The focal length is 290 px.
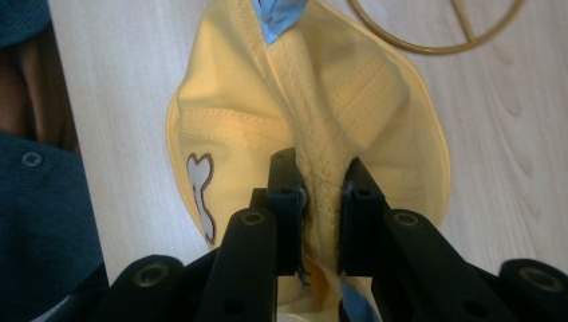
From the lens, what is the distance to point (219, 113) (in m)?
0.128

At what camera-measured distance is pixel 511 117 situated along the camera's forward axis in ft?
0.783

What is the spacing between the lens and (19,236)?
268mm

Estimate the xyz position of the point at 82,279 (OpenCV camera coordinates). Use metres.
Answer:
(-0.214, 0.127, 0.307)

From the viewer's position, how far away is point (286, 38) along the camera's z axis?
91 millimetres

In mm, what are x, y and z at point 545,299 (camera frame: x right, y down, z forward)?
(46, 25, 51)

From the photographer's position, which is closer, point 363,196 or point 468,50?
point 363,196

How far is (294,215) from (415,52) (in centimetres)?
21.2

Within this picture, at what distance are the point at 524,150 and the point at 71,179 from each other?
1.319 ft

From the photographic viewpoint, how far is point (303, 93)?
0.088 m

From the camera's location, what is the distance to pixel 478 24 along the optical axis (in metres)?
0.236

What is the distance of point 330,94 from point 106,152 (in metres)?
0.192

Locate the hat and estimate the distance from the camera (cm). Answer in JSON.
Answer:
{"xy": [320, 121], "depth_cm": 8.7}

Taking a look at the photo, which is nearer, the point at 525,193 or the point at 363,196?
the point at 363,196

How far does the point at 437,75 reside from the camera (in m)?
0.235

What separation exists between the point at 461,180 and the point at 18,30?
38.7cm

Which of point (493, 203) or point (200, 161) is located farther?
point (493, 203)

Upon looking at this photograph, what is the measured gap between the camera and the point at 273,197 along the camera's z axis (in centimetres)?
8.0
